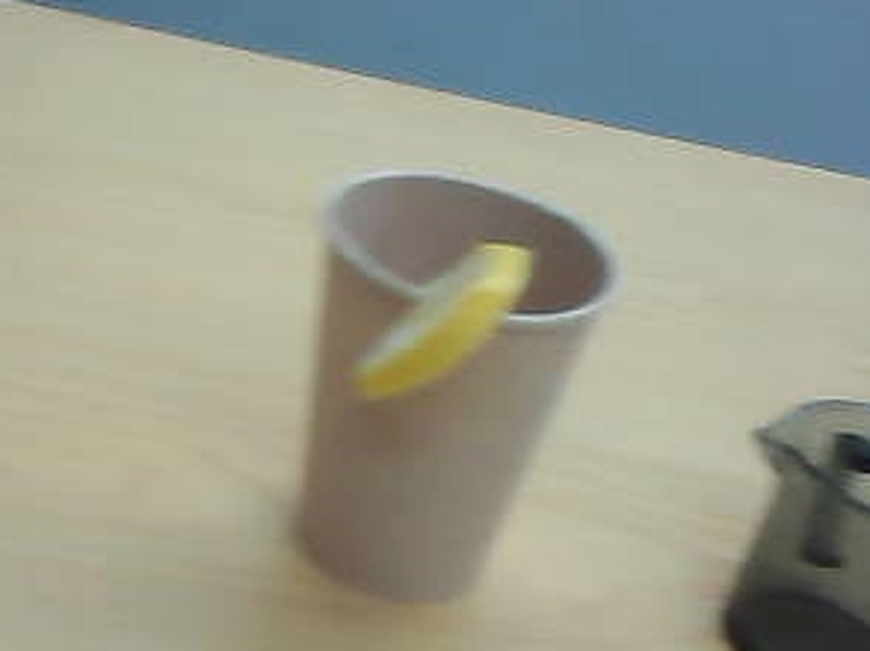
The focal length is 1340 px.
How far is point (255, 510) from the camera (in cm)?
37.1
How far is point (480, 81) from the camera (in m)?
0.71
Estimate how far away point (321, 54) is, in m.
0.71
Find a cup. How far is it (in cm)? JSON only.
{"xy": [409, 477], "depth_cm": 32.2}
